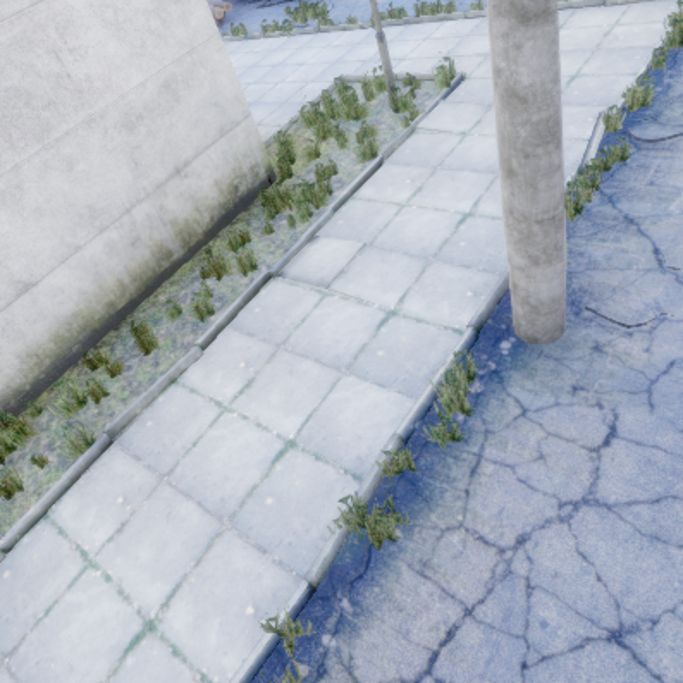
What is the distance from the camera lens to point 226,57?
812 centimetres

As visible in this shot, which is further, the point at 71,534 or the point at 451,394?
the point at 71,534

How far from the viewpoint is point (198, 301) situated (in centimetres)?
741

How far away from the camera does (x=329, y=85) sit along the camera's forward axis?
11.8 meters

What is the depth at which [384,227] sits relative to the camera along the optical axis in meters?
7.83

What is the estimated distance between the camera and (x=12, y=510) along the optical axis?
240 inches

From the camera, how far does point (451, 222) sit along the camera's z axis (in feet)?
24.6

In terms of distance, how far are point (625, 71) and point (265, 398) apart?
26.0 feet

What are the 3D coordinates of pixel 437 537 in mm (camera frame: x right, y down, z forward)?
(769, 1585, 4703)

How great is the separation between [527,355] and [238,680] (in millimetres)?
3836

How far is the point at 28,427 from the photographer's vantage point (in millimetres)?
6964

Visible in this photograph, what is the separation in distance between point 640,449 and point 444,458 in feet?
5.18

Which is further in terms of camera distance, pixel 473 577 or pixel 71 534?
pixel 71 534

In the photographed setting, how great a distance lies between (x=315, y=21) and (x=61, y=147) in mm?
12217

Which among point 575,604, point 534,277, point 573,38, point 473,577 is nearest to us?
point 575,604

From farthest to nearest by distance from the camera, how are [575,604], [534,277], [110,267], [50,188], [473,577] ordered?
1. [110,267]
2. [50,188]
3. [534,277]
4. [473,577]
5. [575,604]

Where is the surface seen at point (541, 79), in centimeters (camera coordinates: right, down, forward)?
(139, -184, 383)

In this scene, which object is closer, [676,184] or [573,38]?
[676,184]

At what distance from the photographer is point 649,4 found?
10.4 m

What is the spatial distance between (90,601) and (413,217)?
5.98 metres

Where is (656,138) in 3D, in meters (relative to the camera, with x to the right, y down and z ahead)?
(4.10, -2.69, 7.33)

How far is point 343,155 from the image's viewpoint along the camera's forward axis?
380 inches

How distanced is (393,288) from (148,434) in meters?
3.41
